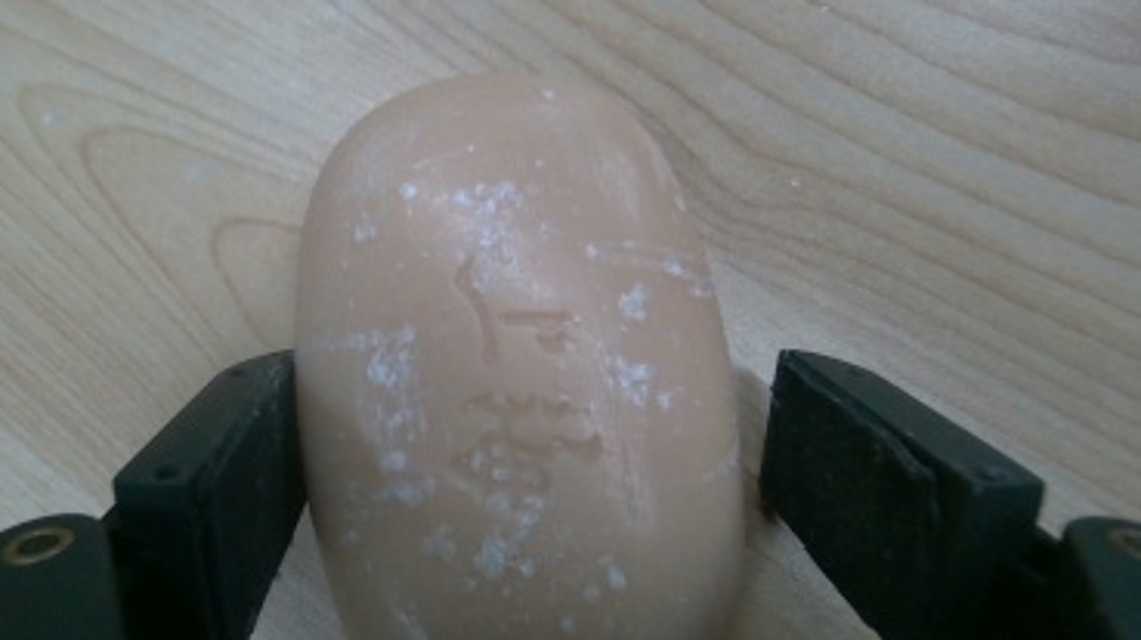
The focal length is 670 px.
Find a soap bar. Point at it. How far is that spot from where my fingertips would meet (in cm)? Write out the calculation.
Where the fingertips would meet: at (537, 397), depth ~ 11.2 cm
Soap bar: at (521, 391), depth ~ 8.0 cm
Ahead = object depth - fingertip depth = 8.0 - 11.2 = -3.2 cm
Right of the fingertips ~ -0.4 cm
Down from the fingertips ~ -0.3 cm
Straight-line distance = sqrt(ahead**2 + right**2 + down**2) = sqrt((-3.2)**2 + (-0.4)**2 + (-0.3)**2) = 3.2 cm
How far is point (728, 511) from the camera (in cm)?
8.2
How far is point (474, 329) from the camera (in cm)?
8.1
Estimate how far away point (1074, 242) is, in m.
0.108
